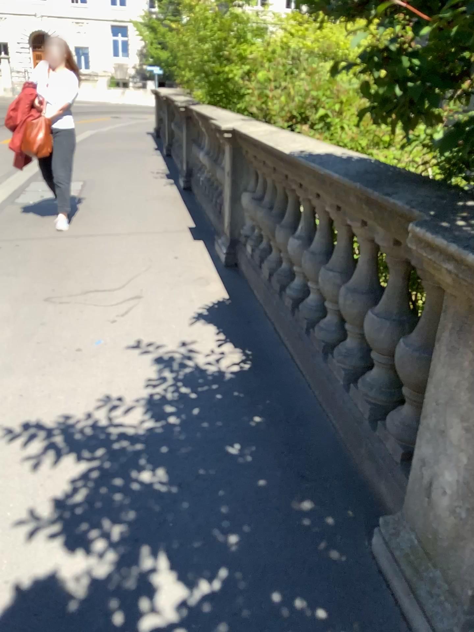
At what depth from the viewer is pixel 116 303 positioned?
11.1 ft

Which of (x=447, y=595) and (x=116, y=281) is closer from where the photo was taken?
(x=447, y=595)

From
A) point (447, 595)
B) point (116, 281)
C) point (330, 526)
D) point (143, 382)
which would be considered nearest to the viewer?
point (447, 595)

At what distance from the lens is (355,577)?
5.11ft

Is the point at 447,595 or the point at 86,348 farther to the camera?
the point at 86,348

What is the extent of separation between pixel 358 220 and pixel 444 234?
0.80 m

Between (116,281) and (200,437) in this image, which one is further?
(116,281)

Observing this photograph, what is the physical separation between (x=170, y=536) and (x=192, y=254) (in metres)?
2.93

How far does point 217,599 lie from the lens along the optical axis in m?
1.48

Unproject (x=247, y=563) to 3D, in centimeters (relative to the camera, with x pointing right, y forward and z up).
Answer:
(3, 160, -77)

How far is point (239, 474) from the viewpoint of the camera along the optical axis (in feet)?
6.46

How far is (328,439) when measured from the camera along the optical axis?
217 cm

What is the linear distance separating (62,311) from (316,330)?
65.9 inches

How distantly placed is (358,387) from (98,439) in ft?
3.55

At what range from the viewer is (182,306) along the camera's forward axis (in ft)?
11.1

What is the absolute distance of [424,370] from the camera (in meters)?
1.62

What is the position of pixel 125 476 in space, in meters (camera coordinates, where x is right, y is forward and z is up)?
(-0.42, 1.94, -0.61)

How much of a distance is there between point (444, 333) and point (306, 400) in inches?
47.4

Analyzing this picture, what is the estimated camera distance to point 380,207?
5.20 feet

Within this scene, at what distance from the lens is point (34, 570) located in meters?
1.57

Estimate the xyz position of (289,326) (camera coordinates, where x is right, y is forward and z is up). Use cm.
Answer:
(28, 283, -6)

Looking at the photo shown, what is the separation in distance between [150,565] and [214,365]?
1.23m

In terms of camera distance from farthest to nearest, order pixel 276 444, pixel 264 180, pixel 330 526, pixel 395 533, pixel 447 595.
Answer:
1. pixel 264 180
2. pixel 276 444
3. pixel 330 526
4. pixel 395 533
5. pixel 447 595
